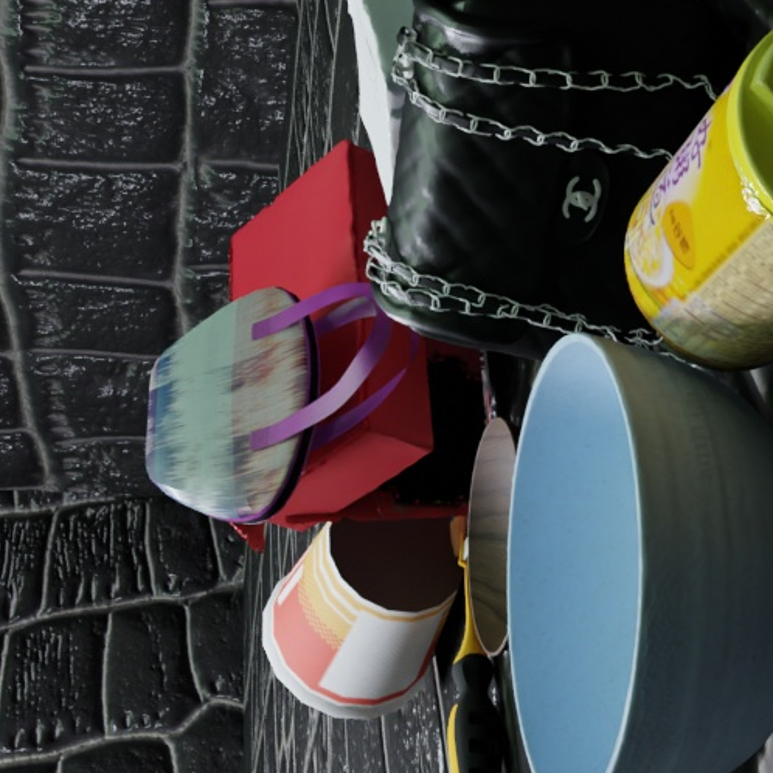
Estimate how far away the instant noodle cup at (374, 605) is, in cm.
96.3
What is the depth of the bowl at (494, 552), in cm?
72.5
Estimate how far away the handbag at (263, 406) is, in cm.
77.0
